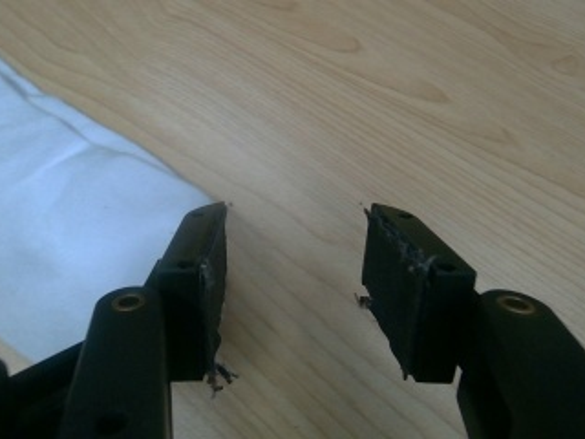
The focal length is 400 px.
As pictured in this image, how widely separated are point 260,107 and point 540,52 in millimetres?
150

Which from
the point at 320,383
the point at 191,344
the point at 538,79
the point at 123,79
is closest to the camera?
the point at 191,344

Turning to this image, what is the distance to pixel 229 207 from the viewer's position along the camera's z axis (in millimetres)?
169

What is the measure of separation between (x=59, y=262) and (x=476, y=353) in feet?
0.484

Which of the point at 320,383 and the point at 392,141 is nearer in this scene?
the point at 320,383

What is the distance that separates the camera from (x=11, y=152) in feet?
0.529

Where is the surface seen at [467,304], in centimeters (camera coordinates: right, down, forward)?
(3.2, 1.6, 7.5)

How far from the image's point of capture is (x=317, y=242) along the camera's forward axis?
6.60 inches

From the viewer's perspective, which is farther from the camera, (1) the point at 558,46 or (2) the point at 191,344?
(1) the point at 558,46

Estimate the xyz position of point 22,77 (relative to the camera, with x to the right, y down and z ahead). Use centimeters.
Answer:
(-13.1, -6.9, 18.0)

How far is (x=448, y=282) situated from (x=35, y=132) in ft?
0.576

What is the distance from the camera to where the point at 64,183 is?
16.1 centimetres

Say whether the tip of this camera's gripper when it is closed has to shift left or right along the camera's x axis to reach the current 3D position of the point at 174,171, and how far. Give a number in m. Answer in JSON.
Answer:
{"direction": "left", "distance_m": 0.051}

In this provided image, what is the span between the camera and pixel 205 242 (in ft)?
0.274

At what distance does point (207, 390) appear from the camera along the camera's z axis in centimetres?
14.3

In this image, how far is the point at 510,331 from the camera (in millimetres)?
65

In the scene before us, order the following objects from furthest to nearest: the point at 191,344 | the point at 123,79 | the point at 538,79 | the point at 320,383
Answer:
the point at 538,79
the point at 123,79
the point at 320,383
the point at 191,344

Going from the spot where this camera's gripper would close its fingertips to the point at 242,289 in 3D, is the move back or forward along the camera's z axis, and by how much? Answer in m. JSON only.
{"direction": "forward", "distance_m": 0.045}

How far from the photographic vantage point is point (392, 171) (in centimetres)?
18.3

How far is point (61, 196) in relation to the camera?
0.159m

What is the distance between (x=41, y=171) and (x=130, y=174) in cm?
4.0

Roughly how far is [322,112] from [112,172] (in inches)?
3.91

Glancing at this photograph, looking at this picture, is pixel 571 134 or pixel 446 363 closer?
pixel 446 363

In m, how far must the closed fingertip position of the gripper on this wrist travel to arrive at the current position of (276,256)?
0.052

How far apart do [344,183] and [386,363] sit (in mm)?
75

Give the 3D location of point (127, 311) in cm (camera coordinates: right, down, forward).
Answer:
(-2.8, 1.6, 6.6)

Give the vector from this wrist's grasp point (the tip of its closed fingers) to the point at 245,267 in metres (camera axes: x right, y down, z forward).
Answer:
(-0.018, 0.013, 0.048)
